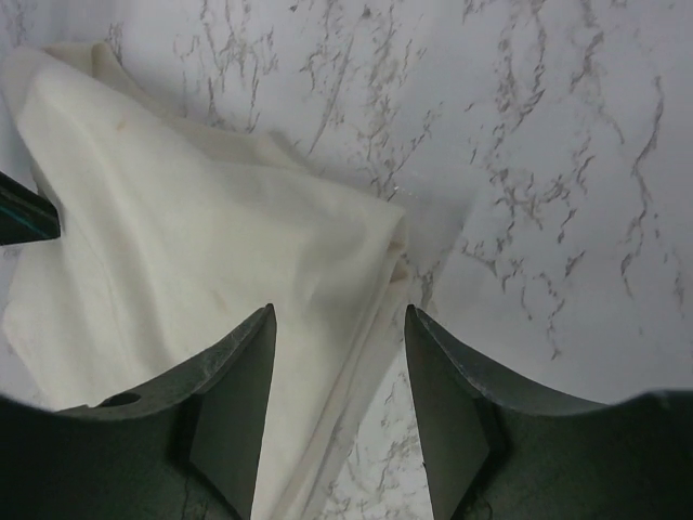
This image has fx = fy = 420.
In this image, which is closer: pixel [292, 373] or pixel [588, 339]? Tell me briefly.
Pixel [588, 339] is nearer.
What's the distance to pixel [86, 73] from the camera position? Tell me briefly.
Looks like 0.241 m.
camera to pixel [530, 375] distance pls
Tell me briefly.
It's about 0.160 m away.
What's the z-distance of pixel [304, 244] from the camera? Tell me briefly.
Maybe 0.174 m.
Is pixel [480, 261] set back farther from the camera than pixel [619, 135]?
Yes.
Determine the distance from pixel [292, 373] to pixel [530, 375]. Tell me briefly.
I'd say 0.097 m.
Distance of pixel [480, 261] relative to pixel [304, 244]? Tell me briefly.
0.070 m
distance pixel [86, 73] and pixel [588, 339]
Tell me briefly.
About 0.287 m.
